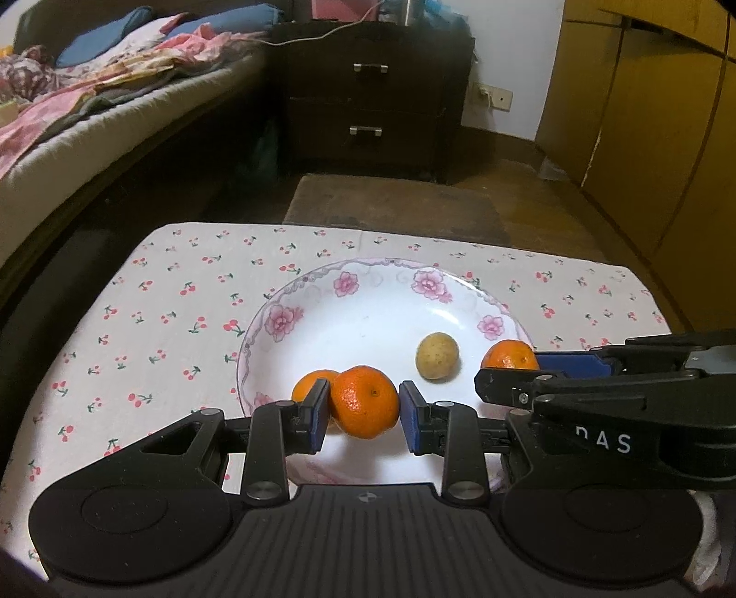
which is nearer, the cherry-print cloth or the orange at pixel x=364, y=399 The orange
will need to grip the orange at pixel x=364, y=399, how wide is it 0.030 meters
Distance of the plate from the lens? 0.248 meters
